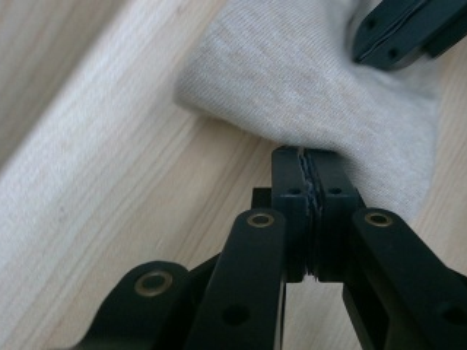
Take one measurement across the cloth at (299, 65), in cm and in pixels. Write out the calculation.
Actual size ≈ 7.4 cm
Endpoints: (216, 20), (436, 139)
Size in pixels = sqrt((436 - 216)^2 + (139 - 20)^2) = 250 px
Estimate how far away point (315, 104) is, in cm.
9.1
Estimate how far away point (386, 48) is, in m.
0.101
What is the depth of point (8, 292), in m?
0.096
